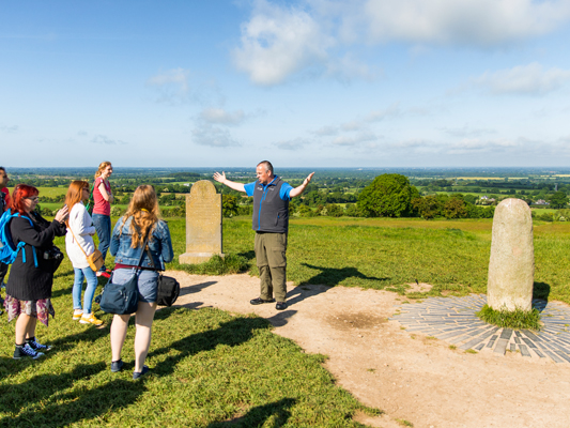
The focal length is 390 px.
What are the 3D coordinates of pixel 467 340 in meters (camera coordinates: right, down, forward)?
(2.73, 1.90, 5.82)

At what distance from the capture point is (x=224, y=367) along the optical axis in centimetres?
476

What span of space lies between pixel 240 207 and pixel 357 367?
115ft

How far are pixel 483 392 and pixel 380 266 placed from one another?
6.53 meters

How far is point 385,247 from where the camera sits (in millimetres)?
13875

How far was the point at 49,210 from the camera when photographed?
23983 millimetres

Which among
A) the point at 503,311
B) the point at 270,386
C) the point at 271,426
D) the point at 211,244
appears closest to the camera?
the point at 271,426

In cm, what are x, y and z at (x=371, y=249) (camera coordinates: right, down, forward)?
(300, 124, 1350)

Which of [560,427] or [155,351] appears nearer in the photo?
[560,427]

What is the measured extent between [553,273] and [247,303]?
7913 millimetres

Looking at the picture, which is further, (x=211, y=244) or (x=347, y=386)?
(x=211, y=244)

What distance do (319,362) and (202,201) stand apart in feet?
22.0

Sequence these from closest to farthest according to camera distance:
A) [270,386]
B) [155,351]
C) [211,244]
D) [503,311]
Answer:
[270,386]
[155,351]
[503,311]
[211,244]

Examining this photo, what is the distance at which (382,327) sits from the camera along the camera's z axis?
649 cm

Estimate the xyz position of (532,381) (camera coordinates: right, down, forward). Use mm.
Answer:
(2926, 1983, 4612)

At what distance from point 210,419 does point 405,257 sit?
32.1ft

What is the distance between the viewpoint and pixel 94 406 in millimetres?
3908

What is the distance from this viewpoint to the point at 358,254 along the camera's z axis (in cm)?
1284

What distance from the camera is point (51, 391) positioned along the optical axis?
4.16 m

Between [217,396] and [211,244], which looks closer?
[217,396]

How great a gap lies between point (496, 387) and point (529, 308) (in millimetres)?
2390

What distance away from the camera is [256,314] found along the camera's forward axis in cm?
704

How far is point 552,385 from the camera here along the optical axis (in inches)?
178
